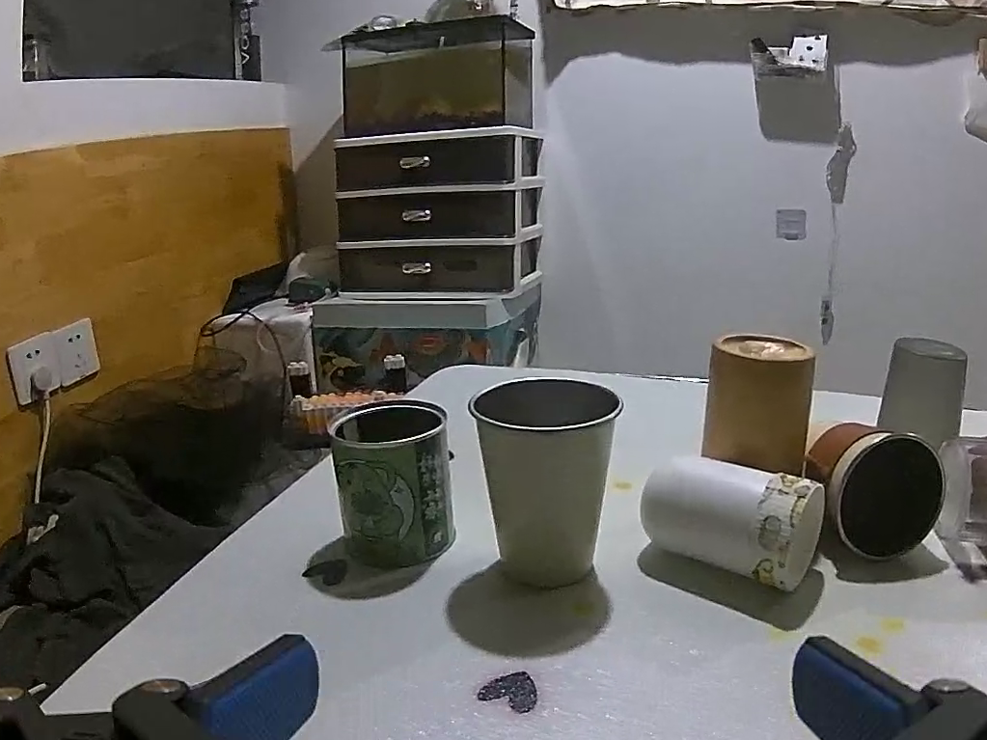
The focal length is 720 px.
### To drag the white cup located at (x=730, y=522) away from the steel cup located at (x=544, y=479), should I pull it rightward in the picture?
Yes.

### If the image is split into two equal columns numbered 0 and 1 from the left, which holds the white cup located at (x=730, y=522), column 0 or column 1?
Column 1.

### Trimming one side off the image so that the brown cup located at (x=880, y=477) stays in, which side goes, the left or right?
Left.

